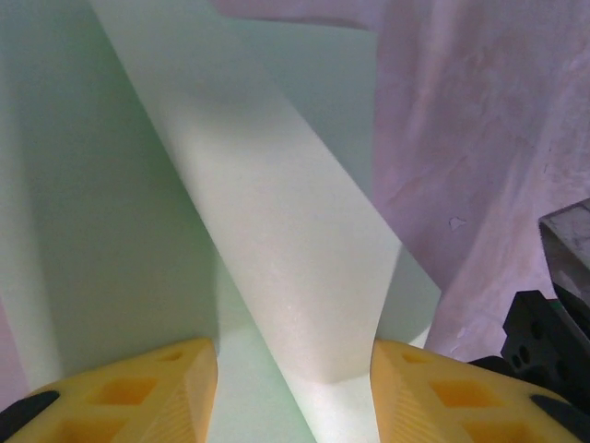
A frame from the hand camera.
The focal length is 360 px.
the surface at column 461, row 360 or the surface at column 283, row 374 nearer to camera Answer: the surface at column 283, row 374
the surface at column 314, row 353 or the surface at column 491, row 110 nearer to camera Answer: the surface at column 314, row 353
the surface at column 443, row 303 or the surface at column 294, row 152 nearer to camera Answer: the surface at column 294, row 152
Could you estimate how far the surface at column 295, row 314 is from the camera? A rough figure will do. Answer: 85 mm
Give me the direct distance from the surface at column 443, row 303 to the surface at column 295, row 314. A rough figure will do. Answer: 120 mm
Now find how far the surface at column 491, row 110 is from the surface at column 294, row 152. A rough figure will do. Answer: 135 mm
